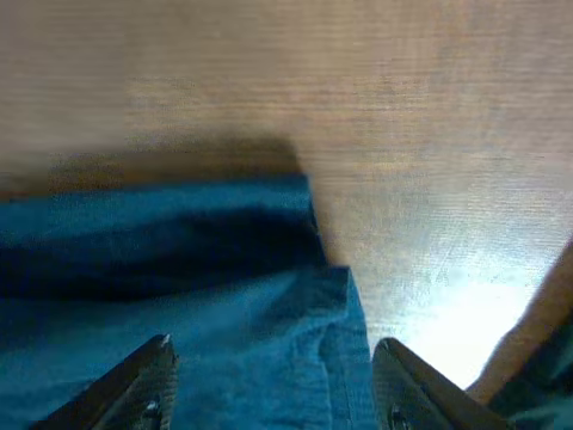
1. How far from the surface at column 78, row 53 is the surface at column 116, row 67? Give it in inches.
0.7 inches
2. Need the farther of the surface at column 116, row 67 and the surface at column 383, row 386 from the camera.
the surface at column 116, row 67
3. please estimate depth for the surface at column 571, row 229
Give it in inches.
6.4 inches
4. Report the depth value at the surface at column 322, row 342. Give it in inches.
7.2 inches
